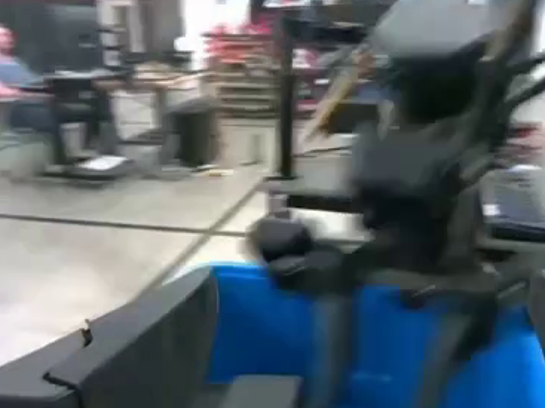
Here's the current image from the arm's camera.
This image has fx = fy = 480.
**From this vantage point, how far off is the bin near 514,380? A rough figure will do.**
50 cm

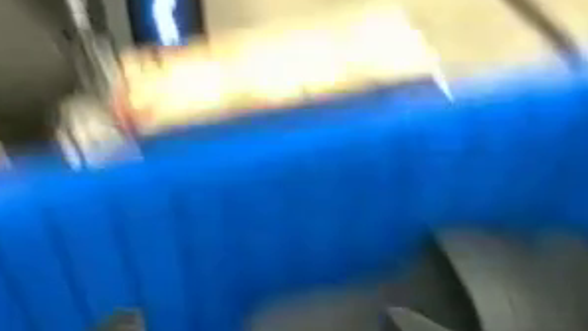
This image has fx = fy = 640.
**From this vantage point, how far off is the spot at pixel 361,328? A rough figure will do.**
37 cm

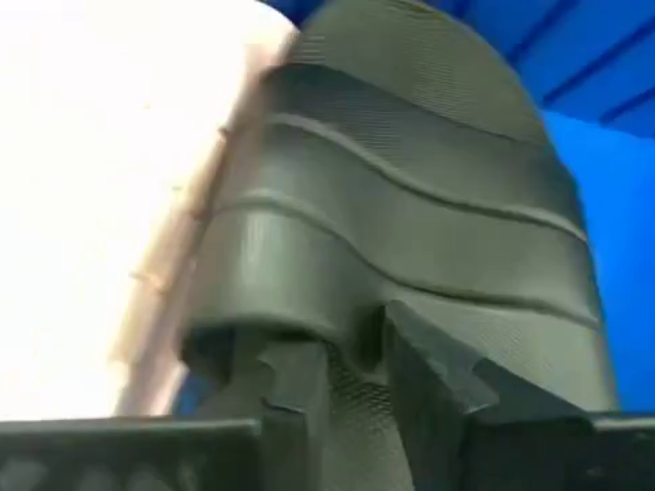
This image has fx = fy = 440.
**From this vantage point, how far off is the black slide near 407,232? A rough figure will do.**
11 cm

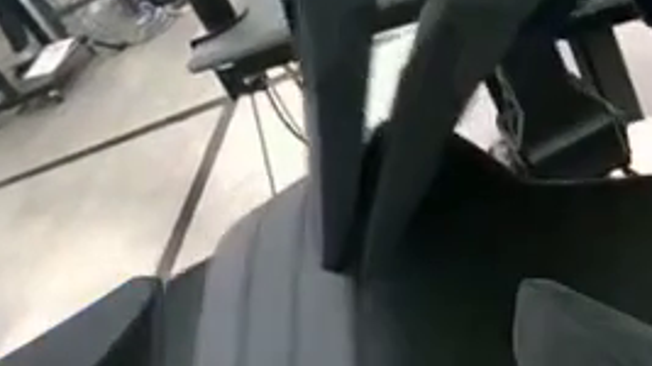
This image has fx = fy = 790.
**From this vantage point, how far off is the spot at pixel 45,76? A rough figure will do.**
447 cm

